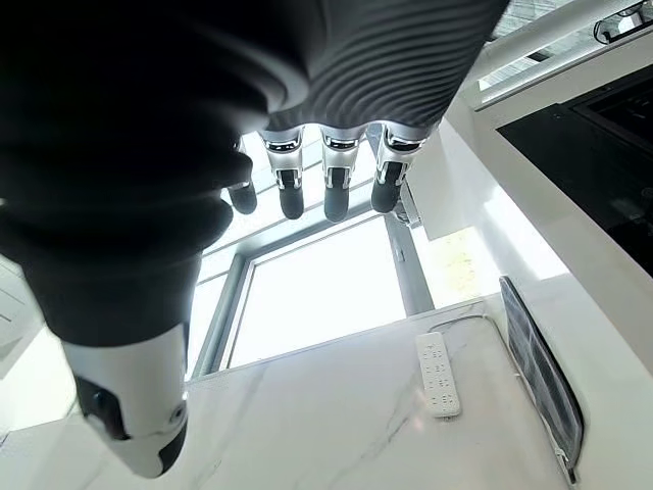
So how far is the point at (431,64) from the point at (600,297)? [m]

Around 0.273 m, point to point.

How far is it from the point at (277,475) over to the point at (146,409)? [m]

Roughly 0.940 m.

The point at (600,297) and the point at (427,67): which one is nearer to the camera?

Looks like the point at (427,67).

Estimate the distance between the camera and the point at (134,387). [m]

Maybe 0.066 m.

Can you tell how much farther the camera is from the point at (277,475) than from the point at (146,409)? [m]

0.777 m behind.

From the camera, how far is the point at (265,400)? [m]

1.015 m from the camera.

